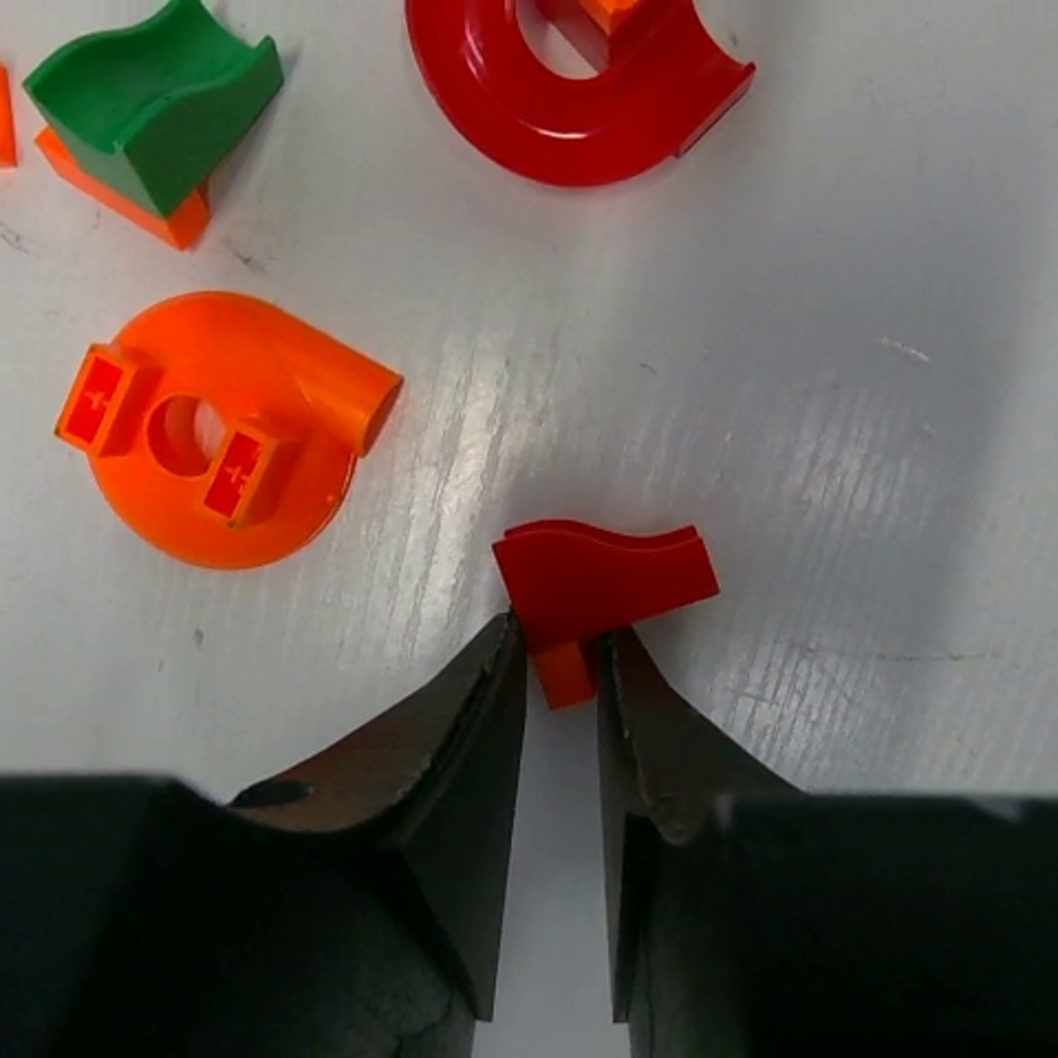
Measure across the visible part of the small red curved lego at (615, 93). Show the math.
True size ≈ 4.6 cm
Edges: (433, 93), (741, 93)
Size in the image = 741 - 433 = 308 px
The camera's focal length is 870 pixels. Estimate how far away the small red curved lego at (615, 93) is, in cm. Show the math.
Distance = focal length × true size / size in the image = 870 × 4.6 / 308 = 13.0 cm
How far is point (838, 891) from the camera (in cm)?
3.9
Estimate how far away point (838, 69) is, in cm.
13.6
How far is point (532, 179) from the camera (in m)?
0.13
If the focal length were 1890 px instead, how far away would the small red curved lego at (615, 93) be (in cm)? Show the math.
Distance = focal length × true size / size in the image = 1890 × 4.6 / 308 = 28.2 cm
